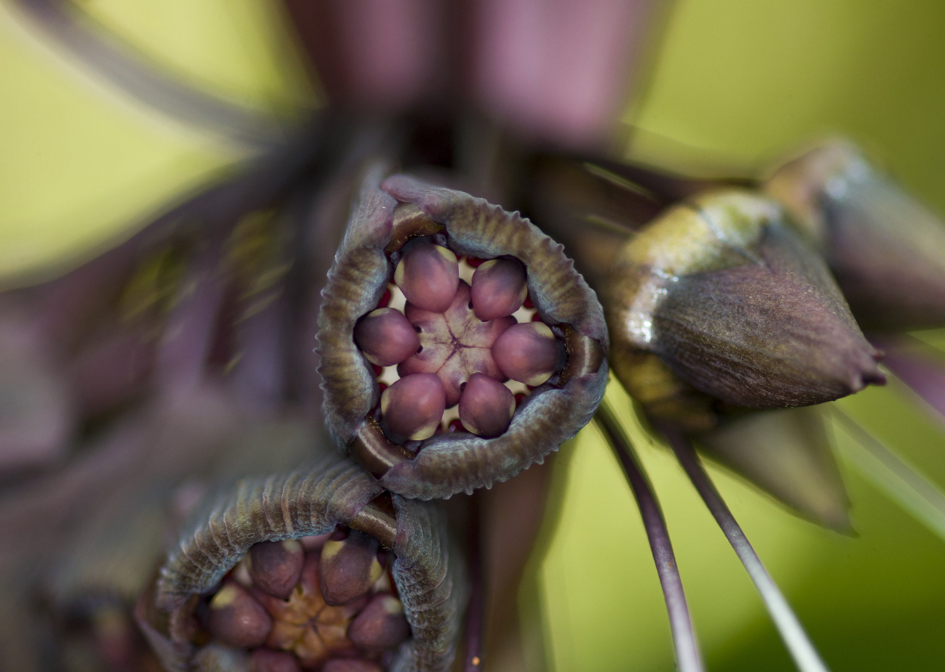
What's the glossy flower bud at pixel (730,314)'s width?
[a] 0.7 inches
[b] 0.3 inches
[a] 0.7 inches
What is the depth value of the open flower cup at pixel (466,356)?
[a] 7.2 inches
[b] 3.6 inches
[b] 3.6 inches
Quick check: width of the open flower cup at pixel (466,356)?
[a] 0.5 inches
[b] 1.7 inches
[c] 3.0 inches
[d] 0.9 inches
[d] 0.9 inches
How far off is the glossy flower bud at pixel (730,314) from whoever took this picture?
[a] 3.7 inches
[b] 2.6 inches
[a] 3.7 inches
